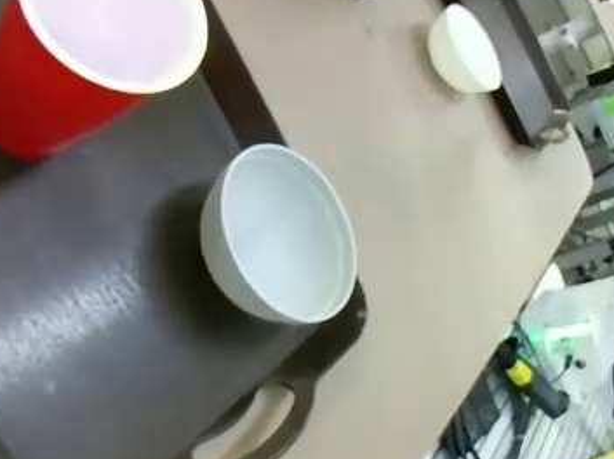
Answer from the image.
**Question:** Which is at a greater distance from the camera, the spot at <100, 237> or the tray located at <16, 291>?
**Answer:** It would be the spot at <100, 237>.

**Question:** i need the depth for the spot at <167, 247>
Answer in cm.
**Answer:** Roughly 36.8 centimeters from the viewpoint.

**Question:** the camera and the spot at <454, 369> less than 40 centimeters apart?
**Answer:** no

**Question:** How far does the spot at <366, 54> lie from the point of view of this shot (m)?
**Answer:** The camera is 0.615 meters from the spot at <366, 54>.

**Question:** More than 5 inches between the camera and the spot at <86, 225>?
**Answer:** yes

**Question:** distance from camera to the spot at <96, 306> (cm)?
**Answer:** It's roughly 32.1 centimeters from the lens.

